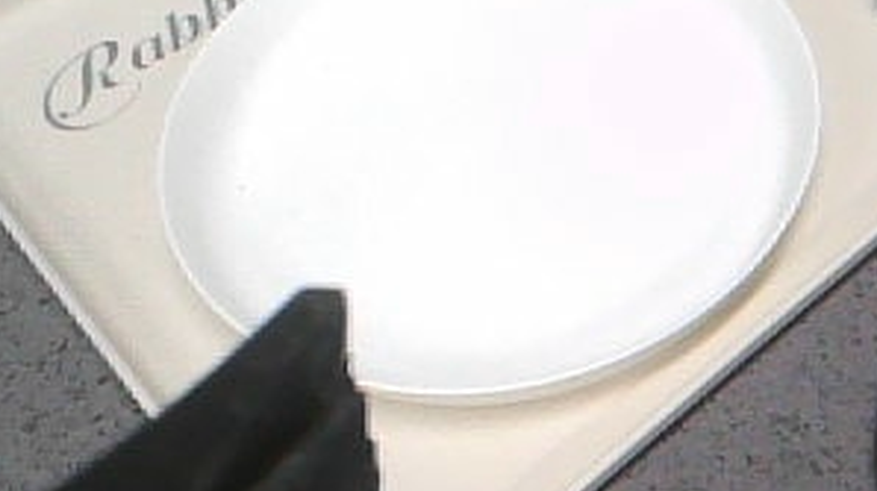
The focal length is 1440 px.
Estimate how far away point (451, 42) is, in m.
0.442
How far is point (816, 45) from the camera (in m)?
0.435
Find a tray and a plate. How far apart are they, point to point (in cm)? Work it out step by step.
Tray: pixel (42, 74), depth: about 45.0 cm
Plate: pixel (513, 119), depth: about 41.9 cm
Difference in the image plane: about 14.9 cm
Depth difference = 45.0 - 41.9 = 3.1 cm
Total distance = sqrt(difference in the image plane^2 + depth difference^2) = sqrt(14.9^2 + 3.1^2) = 15.2 cm
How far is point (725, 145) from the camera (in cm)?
40.4
